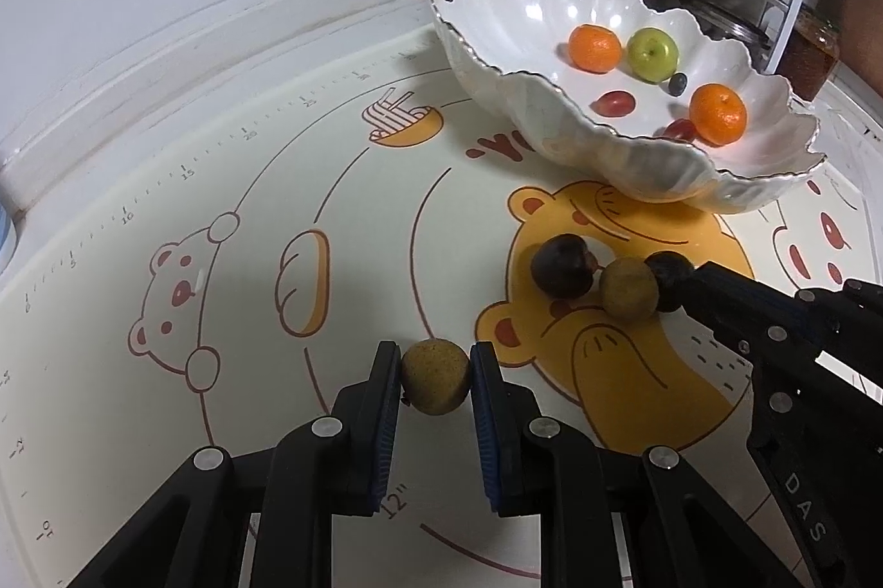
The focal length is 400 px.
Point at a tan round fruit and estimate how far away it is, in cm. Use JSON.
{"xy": [433, 374], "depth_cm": 10.8}
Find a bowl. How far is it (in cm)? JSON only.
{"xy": [505, 32], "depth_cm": 28.1}
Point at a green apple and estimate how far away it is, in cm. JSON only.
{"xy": [651, 49], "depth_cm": 25.8}
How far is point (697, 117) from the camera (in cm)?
22.6
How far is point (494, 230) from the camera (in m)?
0.189
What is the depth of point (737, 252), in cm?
18.6
